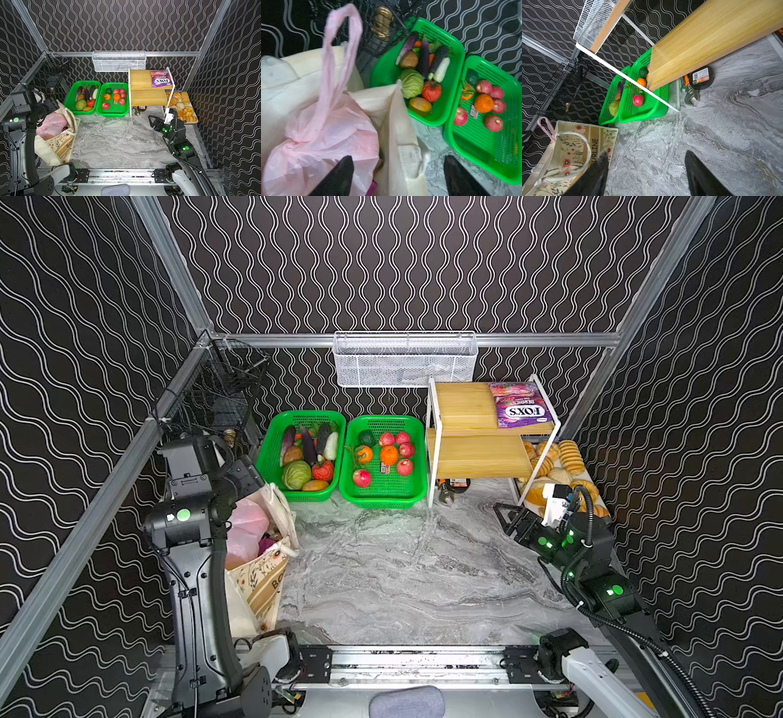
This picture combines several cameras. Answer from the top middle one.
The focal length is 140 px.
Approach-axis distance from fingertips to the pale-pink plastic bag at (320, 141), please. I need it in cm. 8.0
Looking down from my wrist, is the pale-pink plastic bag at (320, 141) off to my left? Yes
